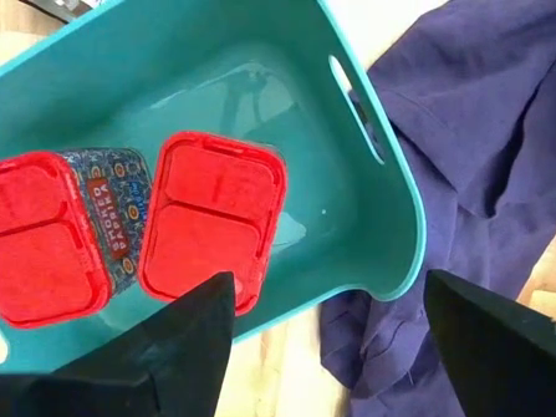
Cam view up-or-down from the gripper axis for the red-capped spice box @ [218, 197] - Up
three-part fingertip move to the purple cloth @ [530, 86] - Right 3.4 inches, then up 2.0 inches, then forward 2.9 inches
the red-capped spice box @ [218, 197] lateral position vs fingertips - Left 1.4 inches
lateral and vertical gripper move to the teal tray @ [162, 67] - Left 2.8 inches, then up 2.3 inches
